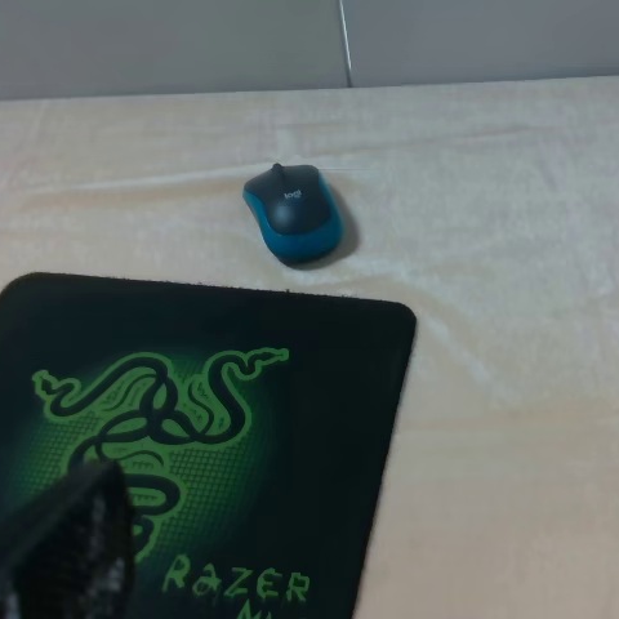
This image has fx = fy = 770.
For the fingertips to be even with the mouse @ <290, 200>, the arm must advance 402 millimetres.
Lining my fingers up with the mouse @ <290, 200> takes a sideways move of 74 millimetres to the left.
